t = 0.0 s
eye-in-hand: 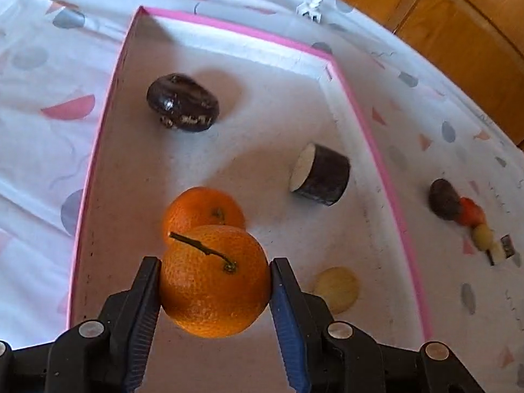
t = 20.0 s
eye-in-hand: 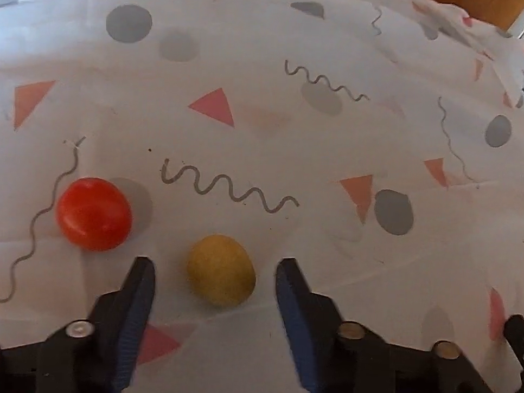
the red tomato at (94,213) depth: 11.9 centimetres
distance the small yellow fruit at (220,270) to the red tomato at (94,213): 5.1 centimetres
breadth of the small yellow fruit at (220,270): 2.6 centimetres
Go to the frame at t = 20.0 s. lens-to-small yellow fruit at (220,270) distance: 12.0 centimetres
